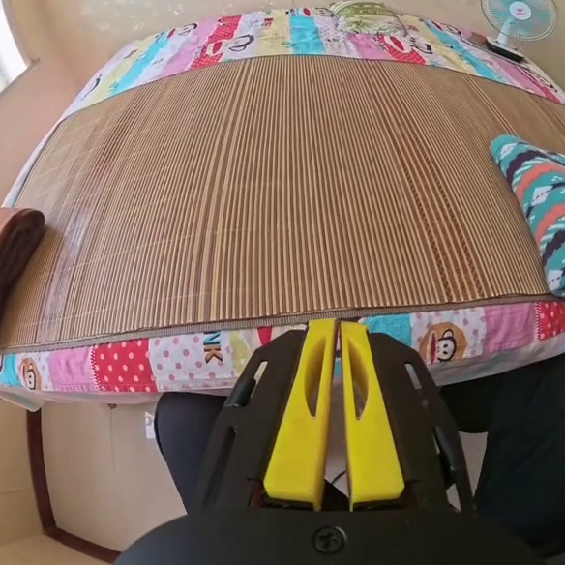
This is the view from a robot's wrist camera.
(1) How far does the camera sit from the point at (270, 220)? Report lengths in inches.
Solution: 19.9 in
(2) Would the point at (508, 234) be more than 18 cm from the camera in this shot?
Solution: yes
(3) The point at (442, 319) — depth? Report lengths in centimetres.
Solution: 38.7 cm
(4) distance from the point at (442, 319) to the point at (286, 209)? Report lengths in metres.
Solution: 0.341 m
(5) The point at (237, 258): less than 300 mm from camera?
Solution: no
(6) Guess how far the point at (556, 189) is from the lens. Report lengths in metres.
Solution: 0.349 m
